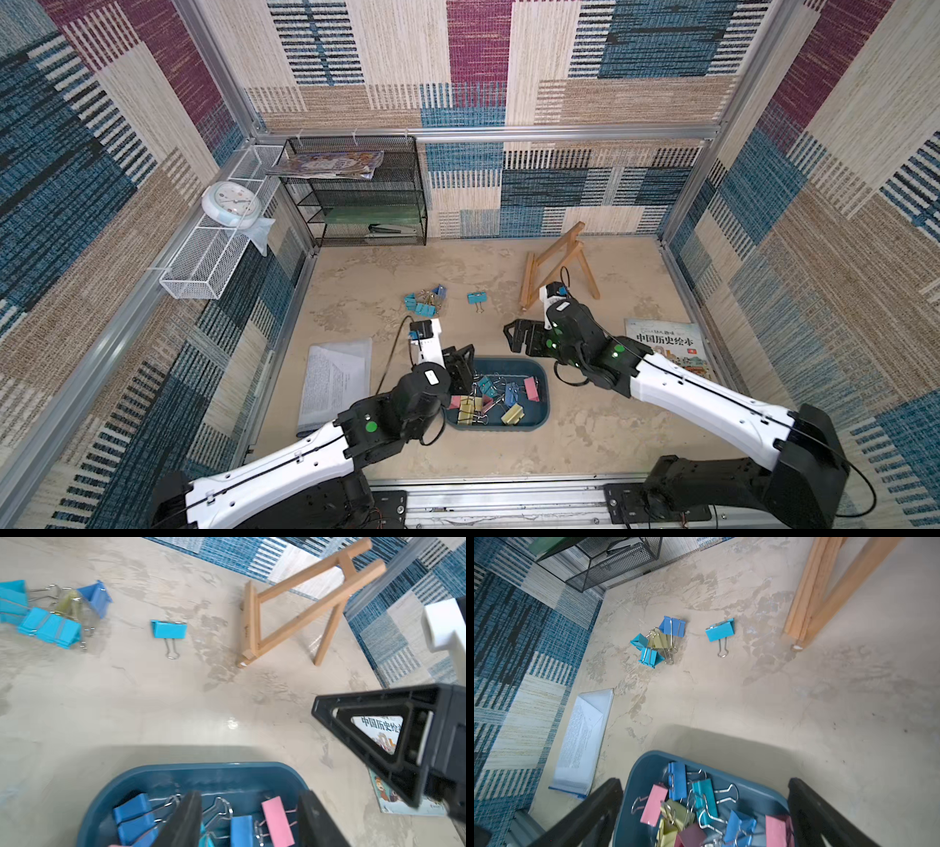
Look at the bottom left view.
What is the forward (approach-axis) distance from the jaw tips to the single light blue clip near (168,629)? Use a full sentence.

Along the tool axis, the single light blue clip near (168,629) sits beyond the tool tip by 30.6 centimetres.

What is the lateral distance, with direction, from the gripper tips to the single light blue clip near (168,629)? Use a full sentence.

The side offset from the fingertips to the single light blue clip near (168,629) works out to 13.2 centimetres to the left.

